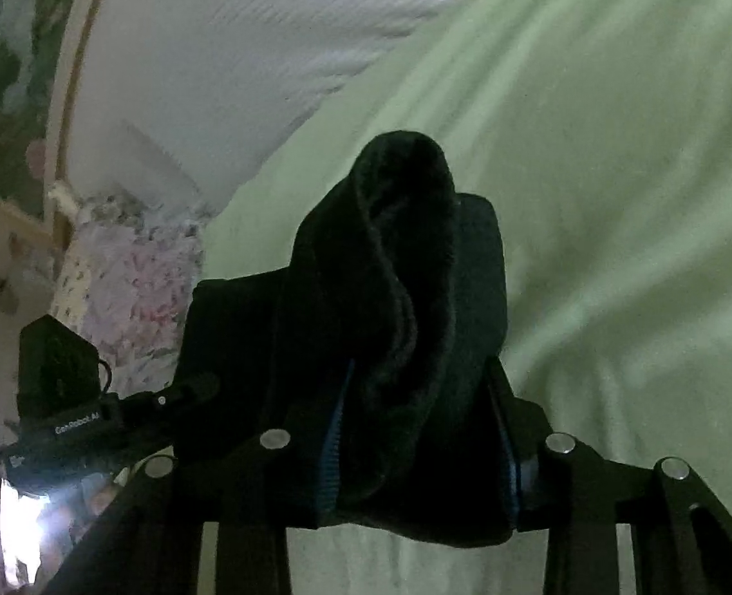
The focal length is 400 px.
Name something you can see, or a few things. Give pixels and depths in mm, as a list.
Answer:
- pants [394,304]: 101 mm
- striped pillow [291,1]: 319 mm

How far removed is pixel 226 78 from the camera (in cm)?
40.8

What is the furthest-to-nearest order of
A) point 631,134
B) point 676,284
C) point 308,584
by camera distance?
1. point 308,584
2. point 631,134
3. point 676,284

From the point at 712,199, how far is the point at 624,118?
7.4cm

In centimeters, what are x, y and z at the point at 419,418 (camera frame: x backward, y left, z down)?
(-10.0, -1.3, 3.2)

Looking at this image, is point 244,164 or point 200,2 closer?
point 200,2

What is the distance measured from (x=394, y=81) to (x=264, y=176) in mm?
237

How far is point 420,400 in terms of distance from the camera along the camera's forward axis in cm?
10.0

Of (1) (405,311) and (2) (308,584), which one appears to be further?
(2) (308,584)

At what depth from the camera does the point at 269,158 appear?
20.24 inches

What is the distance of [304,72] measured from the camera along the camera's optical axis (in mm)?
408

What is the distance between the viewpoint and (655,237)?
14.2cm

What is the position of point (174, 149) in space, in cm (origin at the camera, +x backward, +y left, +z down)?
(-51.4, 29.3, -21.1)

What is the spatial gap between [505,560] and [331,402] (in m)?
0.150

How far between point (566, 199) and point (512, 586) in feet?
0.699

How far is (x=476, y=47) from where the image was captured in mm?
274

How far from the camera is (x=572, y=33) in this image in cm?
20.1

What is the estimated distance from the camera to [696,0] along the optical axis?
0.398ft
